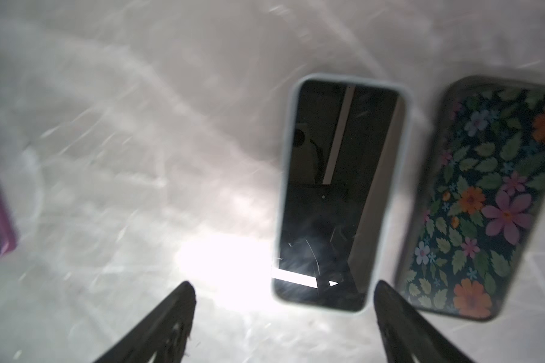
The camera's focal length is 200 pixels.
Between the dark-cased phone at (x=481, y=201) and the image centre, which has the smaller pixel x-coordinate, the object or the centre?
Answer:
the centre
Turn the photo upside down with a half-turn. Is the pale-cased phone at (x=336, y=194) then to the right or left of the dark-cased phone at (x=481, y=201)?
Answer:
right
